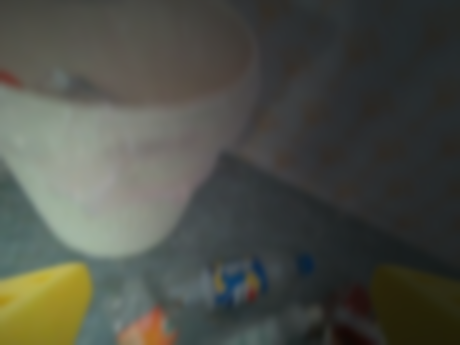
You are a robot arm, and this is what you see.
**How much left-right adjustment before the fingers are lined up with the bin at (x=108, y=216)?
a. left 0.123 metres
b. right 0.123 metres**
a

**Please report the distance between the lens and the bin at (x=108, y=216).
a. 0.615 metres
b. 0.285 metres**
b

